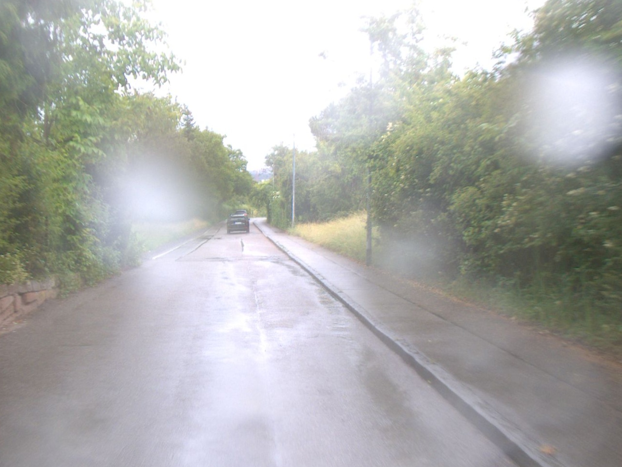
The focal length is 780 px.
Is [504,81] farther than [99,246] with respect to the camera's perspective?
No

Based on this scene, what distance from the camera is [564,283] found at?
9.24 m

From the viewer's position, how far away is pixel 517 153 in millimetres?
10262

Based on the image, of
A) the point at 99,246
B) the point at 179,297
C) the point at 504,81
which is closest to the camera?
the point at 504,81

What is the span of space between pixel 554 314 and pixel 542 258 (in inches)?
63.9

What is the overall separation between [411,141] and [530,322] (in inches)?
154

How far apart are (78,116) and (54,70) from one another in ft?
14.0

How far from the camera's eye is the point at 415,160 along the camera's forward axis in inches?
559

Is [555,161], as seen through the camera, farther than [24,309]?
No

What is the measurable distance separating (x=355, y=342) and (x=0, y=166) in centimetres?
487

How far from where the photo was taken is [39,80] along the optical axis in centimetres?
1013

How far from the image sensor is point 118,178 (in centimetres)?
2042

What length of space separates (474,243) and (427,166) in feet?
9.10

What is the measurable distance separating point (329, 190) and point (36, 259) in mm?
38469

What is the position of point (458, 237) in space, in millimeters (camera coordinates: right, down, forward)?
(2619, 60, 14022)

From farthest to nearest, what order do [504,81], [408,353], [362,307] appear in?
[362,307]
[504,81]
[408,353]

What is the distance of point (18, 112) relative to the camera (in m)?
10.2

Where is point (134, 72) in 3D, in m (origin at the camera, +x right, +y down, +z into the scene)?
(-3.61, -3.14, 15.65)

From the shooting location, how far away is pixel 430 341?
8897mm

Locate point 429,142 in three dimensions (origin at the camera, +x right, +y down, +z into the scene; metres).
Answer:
(2.00, -1.47, 13.30)

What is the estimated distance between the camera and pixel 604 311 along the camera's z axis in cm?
886

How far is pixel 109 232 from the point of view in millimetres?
18165

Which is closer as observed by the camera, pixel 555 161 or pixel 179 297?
pixel 555 161
